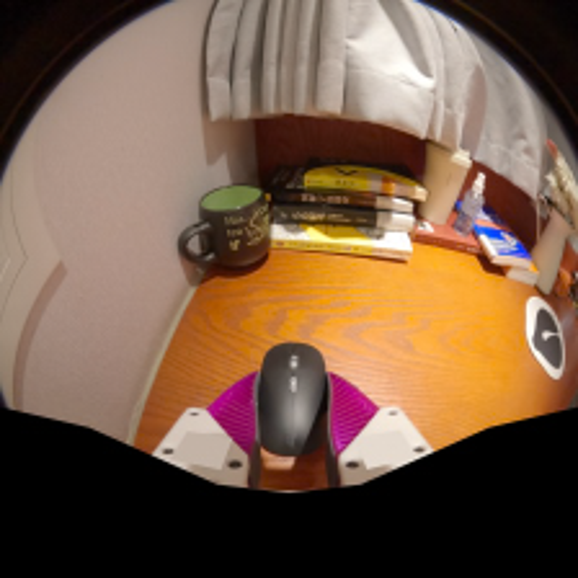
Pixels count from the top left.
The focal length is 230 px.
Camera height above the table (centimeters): 20.7
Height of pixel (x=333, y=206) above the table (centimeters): 5.6
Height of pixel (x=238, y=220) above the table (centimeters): 8.6
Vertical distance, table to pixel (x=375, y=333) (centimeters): 0.0
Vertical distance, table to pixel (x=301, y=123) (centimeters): 16.5
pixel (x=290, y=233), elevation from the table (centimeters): 2.2
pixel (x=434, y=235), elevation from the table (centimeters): 2.2
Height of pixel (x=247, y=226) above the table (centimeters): 7.4
